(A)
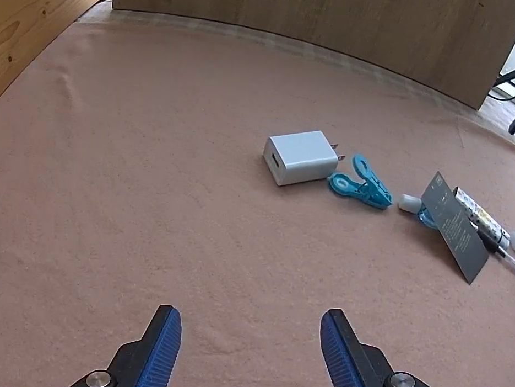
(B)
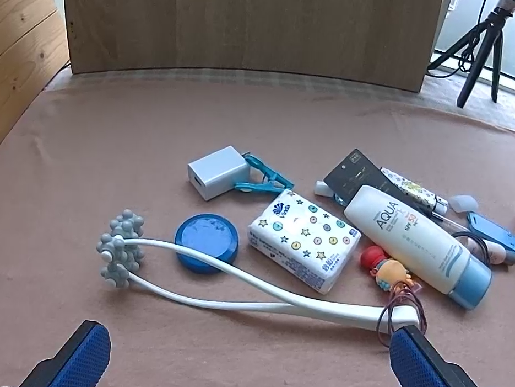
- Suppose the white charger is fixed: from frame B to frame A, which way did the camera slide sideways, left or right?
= left
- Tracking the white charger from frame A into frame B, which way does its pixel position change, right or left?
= left
